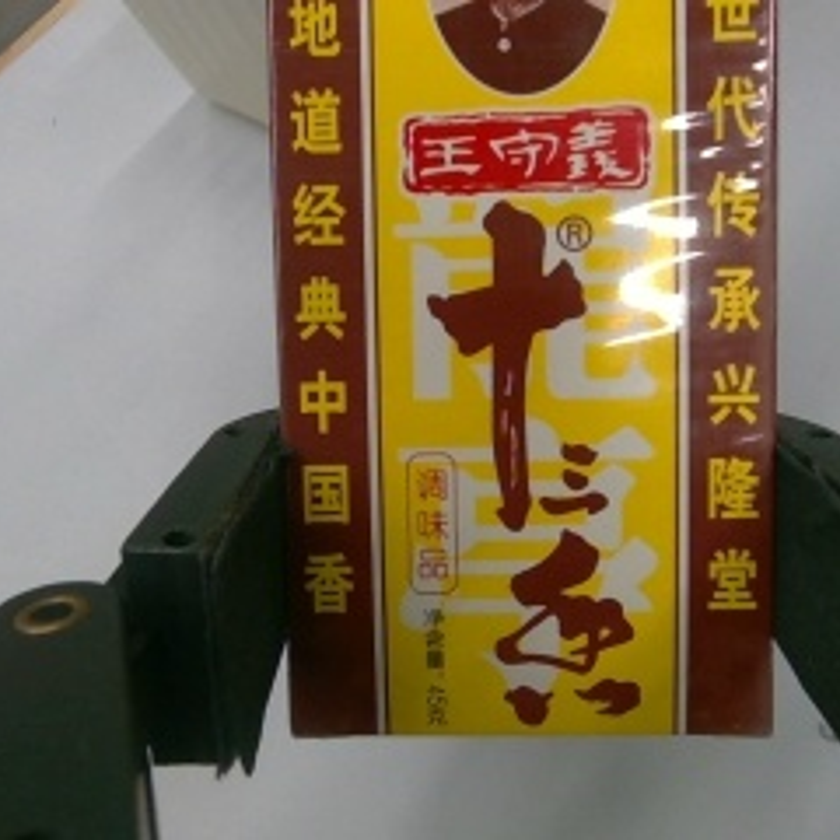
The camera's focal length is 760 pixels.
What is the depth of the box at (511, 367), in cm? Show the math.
Real size ≈ 5.1 cm
Endpoints: (285, 367), (771, 367)
Apparent size = 771 - 285 = 486 px
Depth = focal length × real size / apparent size = 760 × 5.1 / 486 = 8.0 cm
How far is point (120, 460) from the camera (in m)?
0.227
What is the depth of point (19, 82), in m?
0.344
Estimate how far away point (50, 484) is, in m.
0.230
